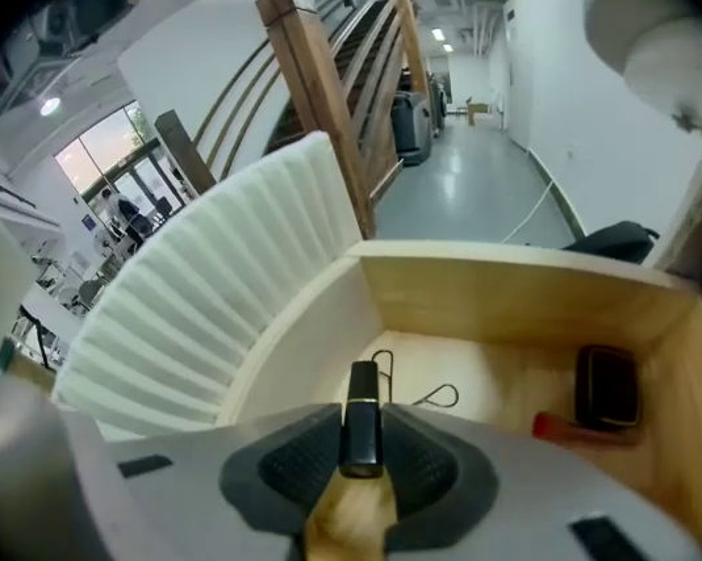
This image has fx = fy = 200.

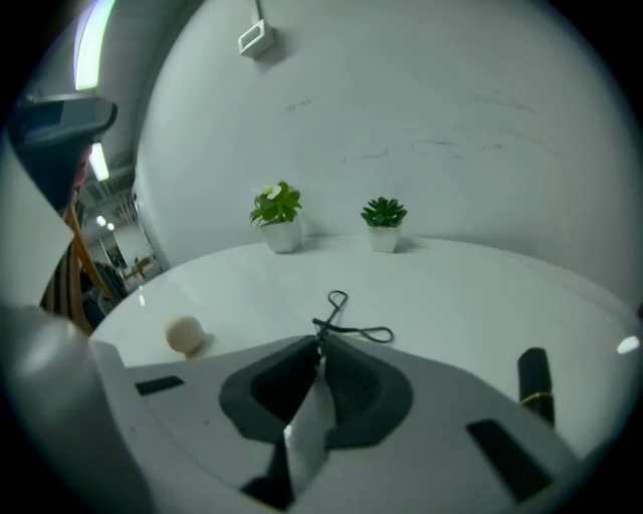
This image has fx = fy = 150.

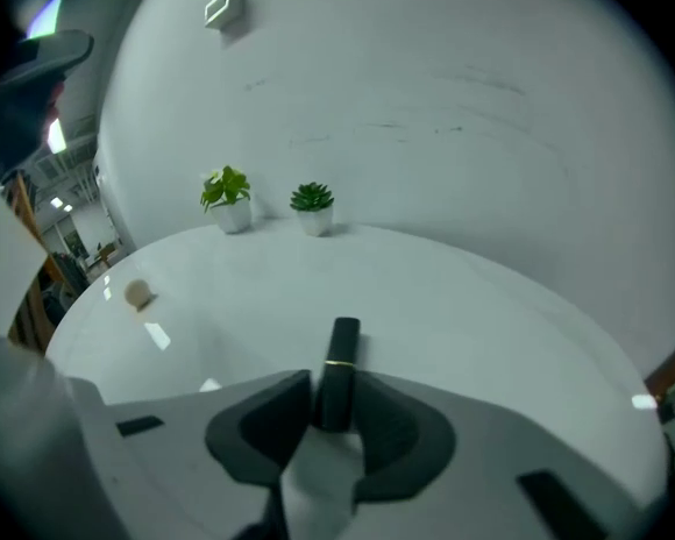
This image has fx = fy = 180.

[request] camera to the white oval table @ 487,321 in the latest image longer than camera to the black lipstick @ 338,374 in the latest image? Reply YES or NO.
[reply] YES
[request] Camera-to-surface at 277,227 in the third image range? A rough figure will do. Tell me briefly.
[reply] It's 37 cm away.
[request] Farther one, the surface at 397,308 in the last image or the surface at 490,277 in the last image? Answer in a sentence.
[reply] The surface at 490,277 in the last image is the more distant one.
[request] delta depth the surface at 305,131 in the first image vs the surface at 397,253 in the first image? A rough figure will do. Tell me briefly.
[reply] Just about 67 cm.
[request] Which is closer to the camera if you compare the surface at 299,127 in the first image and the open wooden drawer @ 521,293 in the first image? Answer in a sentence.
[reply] Pretty sure it's the open wooden drawer @ 521,293 in the first image.
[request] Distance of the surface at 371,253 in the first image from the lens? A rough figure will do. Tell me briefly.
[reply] Roughly 13 cm from the viewpoint.
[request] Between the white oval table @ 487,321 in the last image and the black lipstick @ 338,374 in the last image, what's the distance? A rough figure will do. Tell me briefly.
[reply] Estimated: 16 cm.
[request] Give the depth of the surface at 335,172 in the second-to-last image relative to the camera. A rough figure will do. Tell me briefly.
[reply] 30 cm or so.
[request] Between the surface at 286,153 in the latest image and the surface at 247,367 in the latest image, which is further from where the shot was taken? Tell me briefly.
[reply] The surface at 286,153 in the latest image, by depth.
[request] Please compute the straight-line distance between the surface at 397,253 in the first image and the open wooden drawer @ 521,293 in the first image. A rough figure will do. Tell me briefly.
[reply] Estimated: 8 cm.
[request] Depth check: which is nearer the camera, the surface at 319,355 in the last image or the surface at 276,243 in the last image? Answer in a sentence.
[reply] The surface at 319,355 in the last image is in front.
